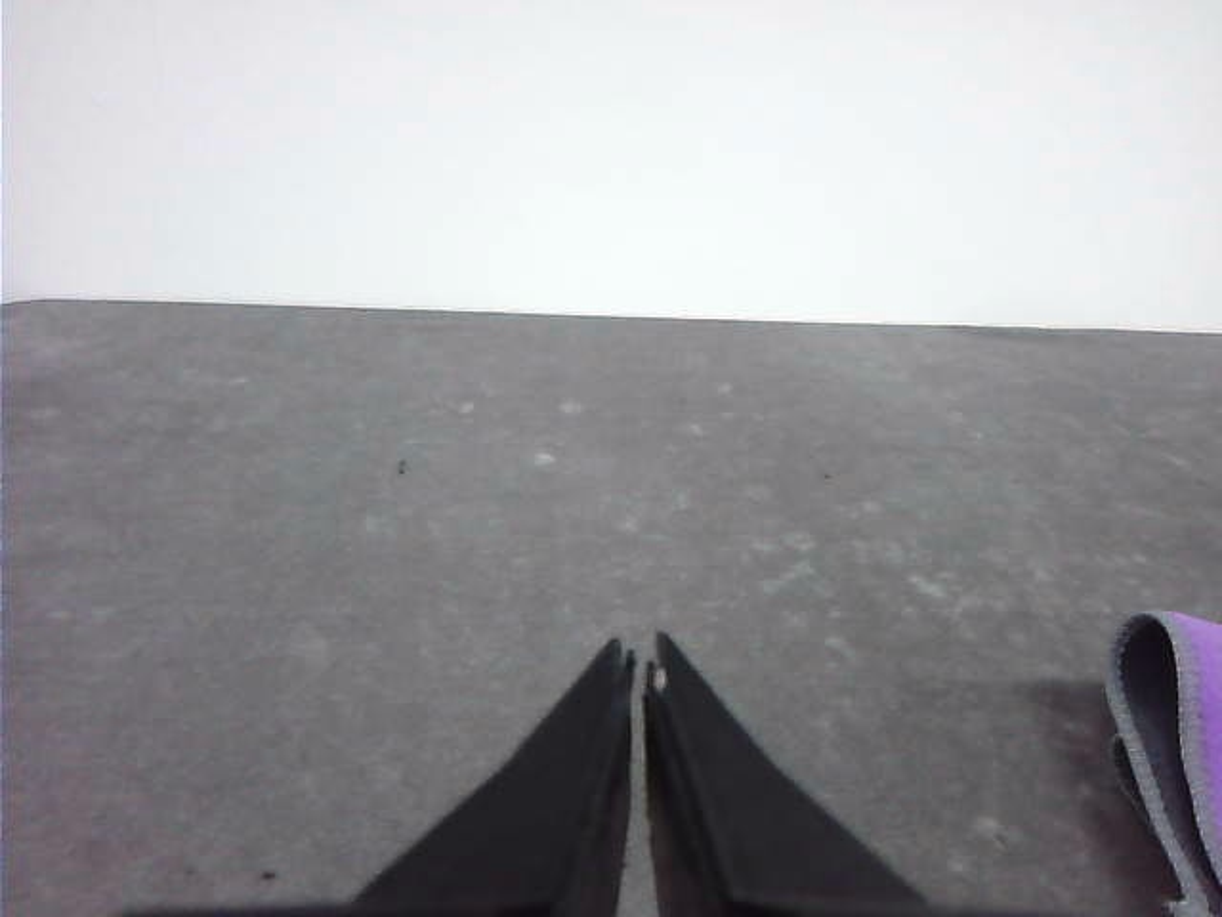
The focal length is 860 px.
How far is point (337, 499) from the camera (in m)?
0.43
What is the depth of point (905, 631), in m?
0.37
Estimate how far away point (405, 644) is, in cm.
33.9
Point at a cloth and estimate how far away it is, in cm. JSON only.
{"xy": [1169, 747], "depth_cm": 28.0}
